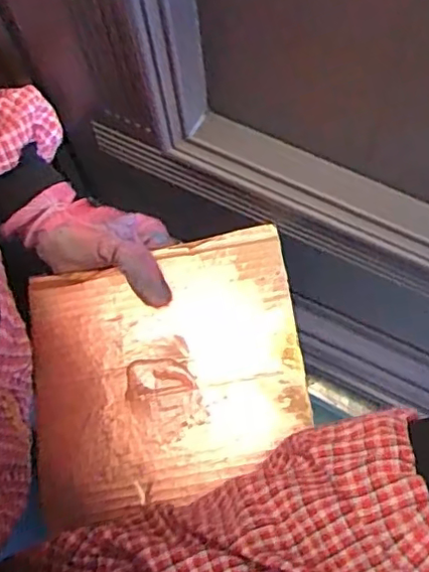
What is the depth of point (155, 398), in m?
0.402
